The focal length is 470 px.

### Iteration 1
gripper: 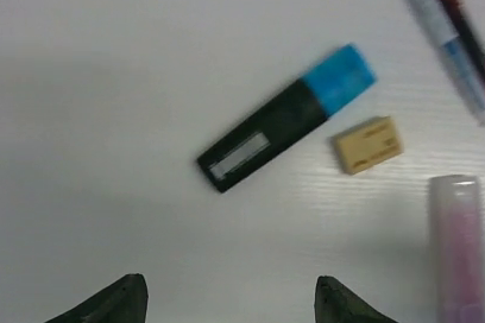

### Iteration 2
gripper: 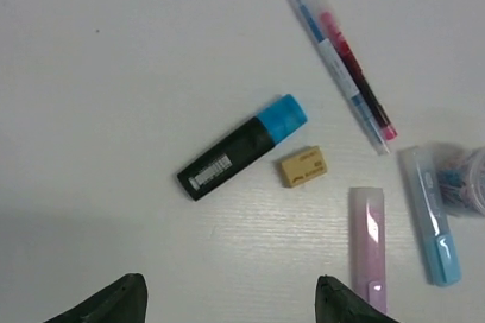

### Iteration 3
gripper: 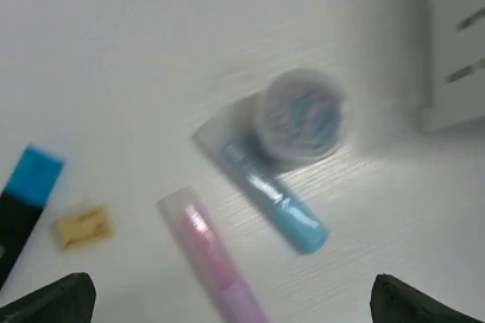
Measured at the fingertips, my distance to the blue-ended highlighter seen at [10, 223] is 204 millimeters.
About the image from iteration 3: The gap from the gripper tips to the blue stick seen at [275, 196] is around 181 millimeters.
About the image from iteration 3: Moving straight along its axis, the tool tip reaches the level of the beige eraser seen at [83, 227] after 111 millimeters.
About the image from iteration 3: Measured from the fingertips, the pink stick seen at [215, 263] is 173 millimeters away.
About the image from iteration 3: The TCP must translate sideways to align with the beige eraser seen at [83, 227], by 101 millimeters left.
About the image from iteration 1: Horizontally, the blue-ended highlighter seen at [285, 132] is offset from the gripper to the right.
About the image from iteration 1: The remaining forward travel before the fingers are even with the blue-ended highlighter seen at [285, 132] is 119 millimeters.
